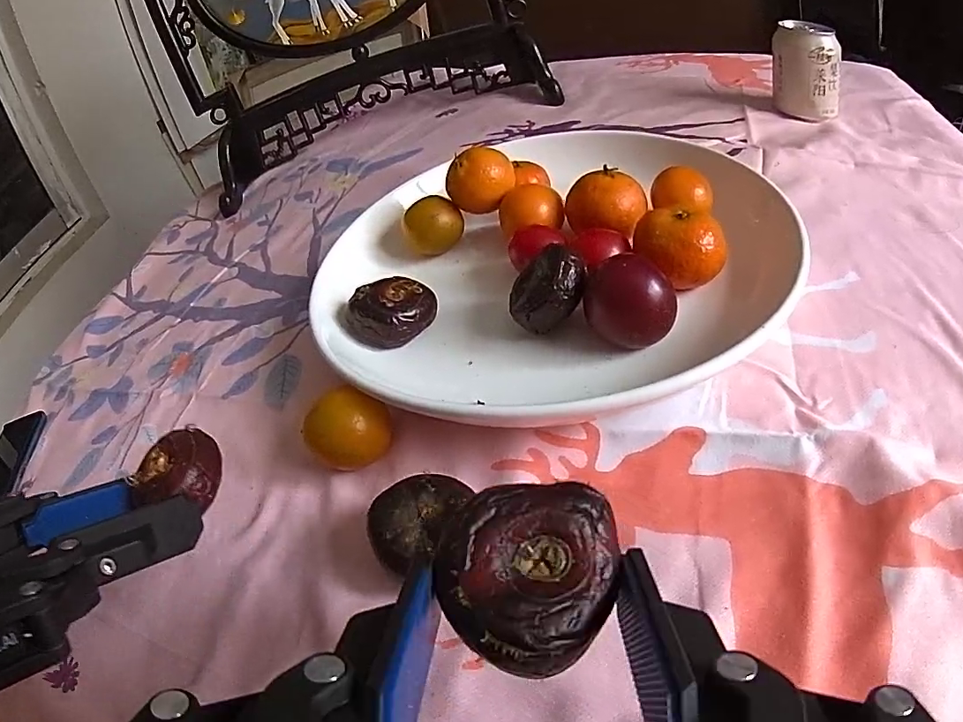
Q1. What's the camera depth reading for the white plate in inches? Answer in JSON.
A1. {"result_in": 9.6}

Q2. Is the dark brown wrinkled fruit near (528,559)'s width under 2 inches? Answer in JSON.
A2. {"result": true}

Q3. Find the distance between the drink can near (807,52) and the white plate near (474,367). Give it in inches. Answer in JSON.
A3. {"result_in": 15.9}

Q4. Let me know the depth of the drink can. Give it in inches. Answer in JSON.
A4. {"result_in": 13.3}

